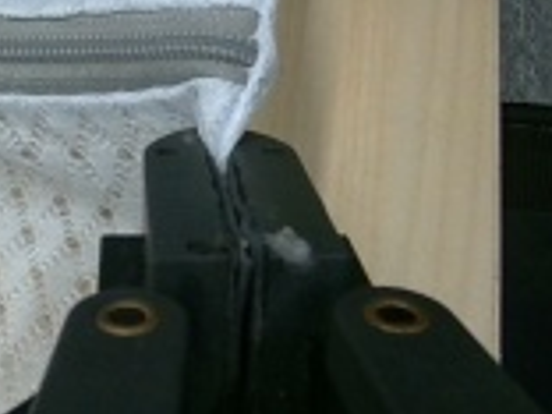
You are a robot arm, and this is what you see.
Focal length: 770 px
Can you see whether point 274,267 or point 330,83 is farther from the camera? Answer in JSON. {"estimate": "point 330,83"}
Can you see whether point 153,182 or point 398,189 is farther from the camera? Answer in JSON. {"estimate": "point 398,189"}
Can you see whether point 546,352 or point 348,40 is farther from the camera? Answer in JSON. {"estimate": "point 546,352"}
How far away from the viewer does point 30,355 sit? I need it in centimetres. Answer in JSON. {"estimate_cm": 10.1}
Please estimate how far point 398,189 lies from point 30,355. I need it in centimetres. Answer in JSON. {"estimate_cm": 7.1}
What distance separates point 348,40 from point 153,182? I need it in centimetres. Answer in JSON. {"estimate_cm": 7.5}
how far apart point 274,267 and point 546,352
I need it in centimetres. Answer in JSON. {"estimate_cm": 14.1}
